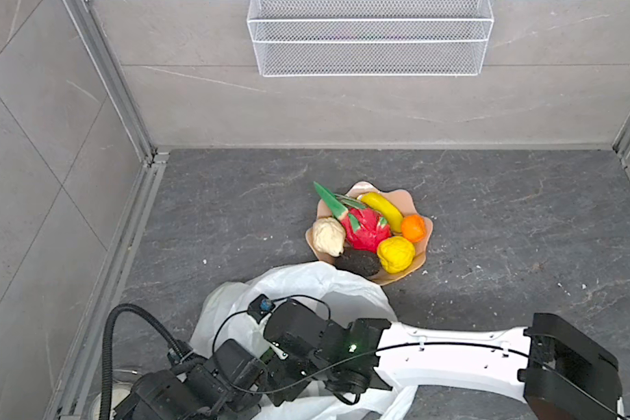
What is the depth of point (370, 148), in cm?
123.2
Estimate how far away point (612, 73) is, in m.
1.10
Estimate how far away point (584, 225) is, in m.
1.09
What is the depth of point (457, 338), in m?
0.55
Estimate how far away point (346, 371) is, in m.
0.60
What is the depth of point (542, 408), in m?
0.47
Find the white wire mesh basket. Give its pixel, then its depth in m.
(433, 35), 0.897 m
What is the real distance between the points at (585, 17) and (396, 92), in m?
0.41
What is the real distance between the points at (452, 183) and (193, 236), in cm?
59.2
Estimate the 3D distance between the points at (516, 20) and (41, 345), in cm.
108.1
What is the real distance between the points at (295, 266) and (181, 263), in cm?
33.5
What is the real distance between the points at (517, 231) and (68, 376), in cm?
93.0
